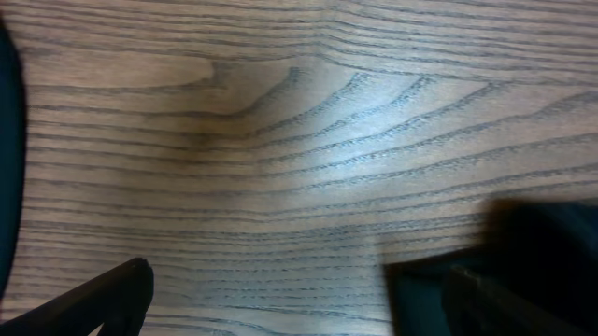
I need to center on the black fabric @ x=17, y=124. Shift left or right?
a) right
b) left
b)
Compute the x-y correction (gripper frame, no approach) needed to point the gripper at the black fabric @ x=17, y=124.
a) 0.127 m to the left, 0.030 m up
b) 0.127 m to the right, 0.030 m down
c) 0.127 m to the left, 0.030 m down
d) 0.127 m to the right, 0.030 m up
a)
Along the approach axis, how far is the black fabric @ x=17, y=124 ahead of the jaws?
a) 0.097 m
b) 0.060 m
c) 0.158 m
b)
